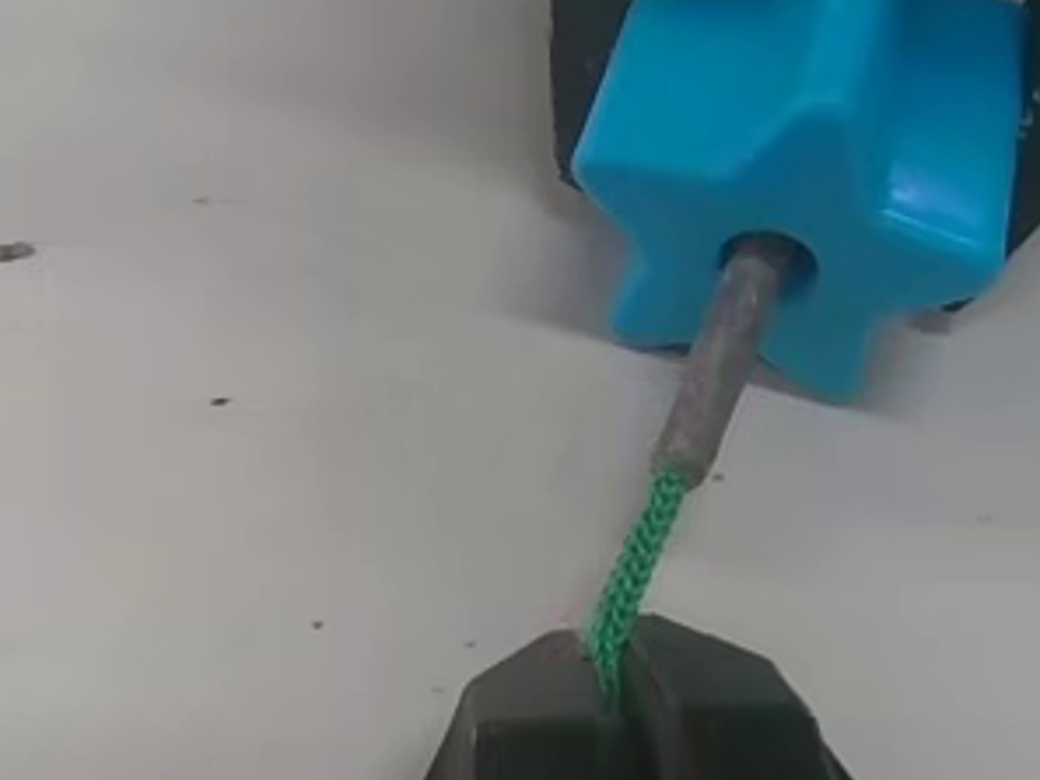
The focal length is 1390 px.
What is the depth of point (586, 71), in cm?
11.2
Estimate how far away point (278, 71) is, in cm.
12.9
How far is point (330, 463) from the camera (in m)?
0.109
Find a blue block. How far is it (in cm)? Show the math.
Location: (814, 92)
Opposite edges: (613, 55), (1012, 162)
Size in pixels = √((1012 - 613)² + (162 - 55)²) = 413 px
Actual size ≈ 3.0 cm
Distance = focal length · actual size / size in pixels = 1390 · 3.0 / 413 = 10.1 cm
